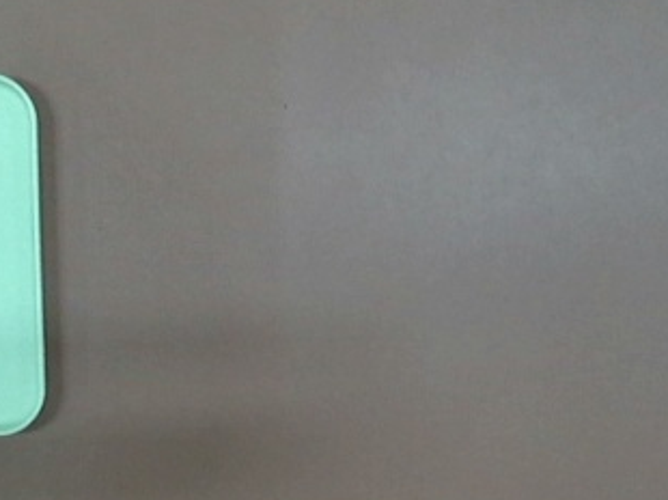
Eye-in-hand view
How far away does the surface at (457, 279) sit from the point where this was shot?
Close to 61.2 cm.
What depth does the camera see the surface at (16, 130) at?
About 61.2 cm from the camera.
i need the depth for the surface at (337, 93)
61.0 cm or so.
